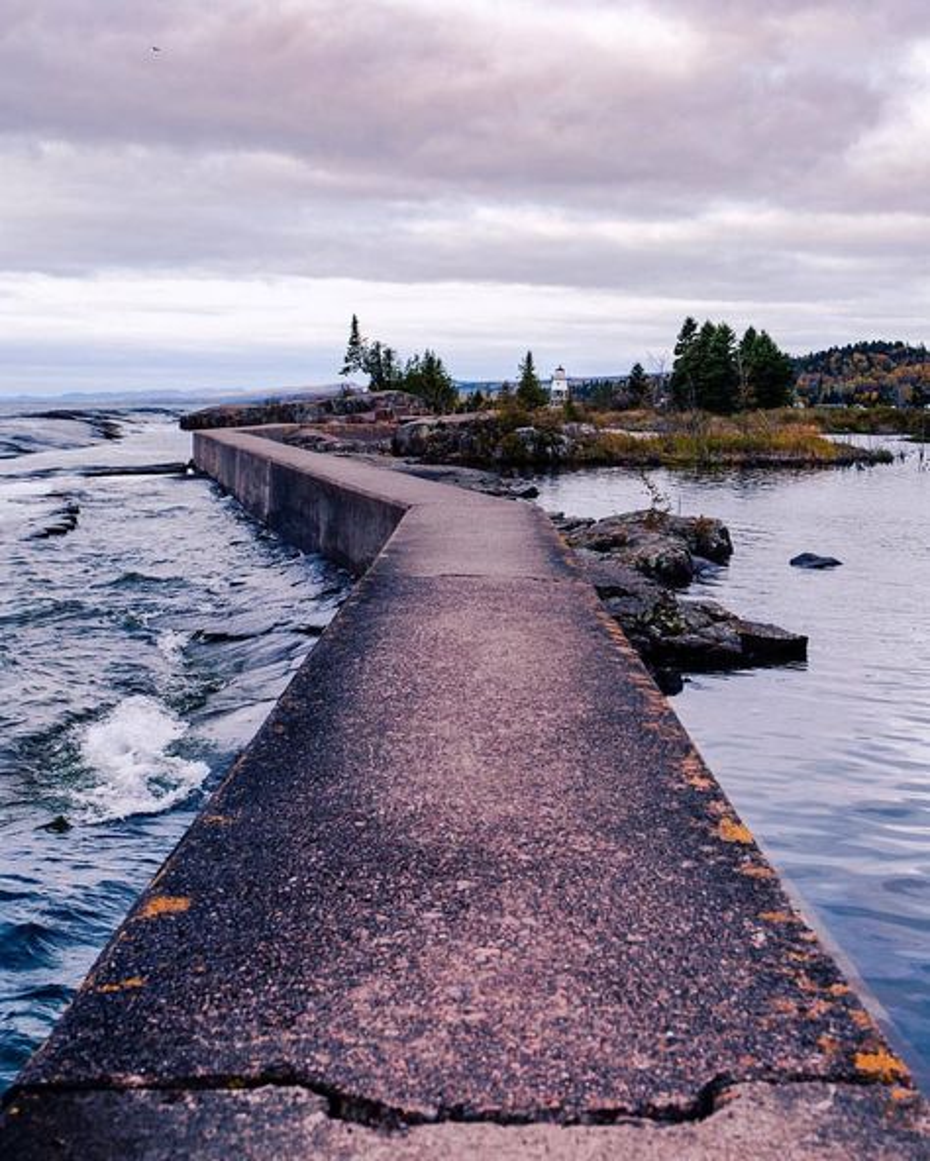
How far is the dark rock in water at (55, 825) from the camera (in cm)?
515.2
